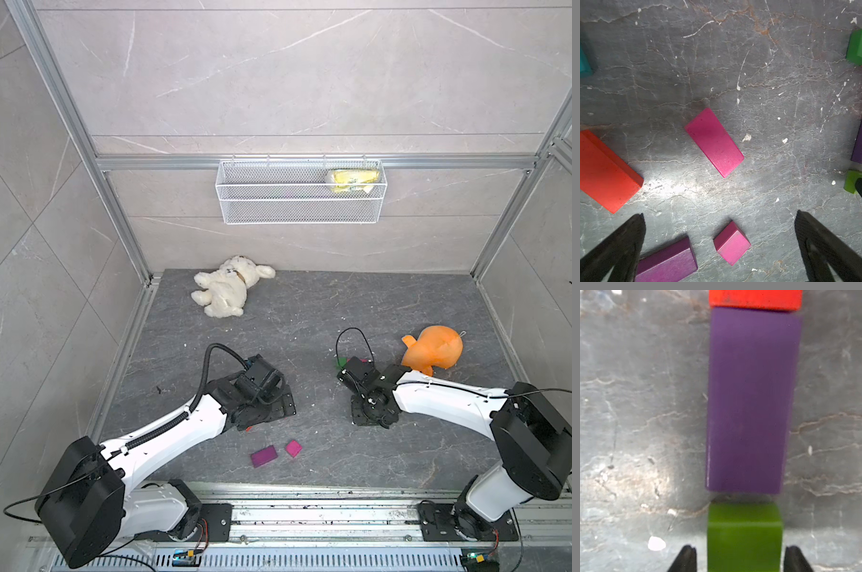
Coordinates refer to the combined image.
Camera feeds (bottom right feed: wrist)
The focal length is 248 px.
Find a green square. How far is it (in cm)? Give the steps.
Position in the image: (742, 538)
Opposite edges: (707, 545), (782, 545)
Size in pixels = 782 - 707 = 75 px
Real size: about 2.9 cm
Distance from the camera = focal length * real size / size in pixels = 248 * 2.9 / 75 = 9.6 cm
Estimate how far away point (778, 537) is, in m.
0.097
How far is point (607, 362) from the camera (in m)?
0.094
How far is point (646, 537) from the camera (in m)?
0.113
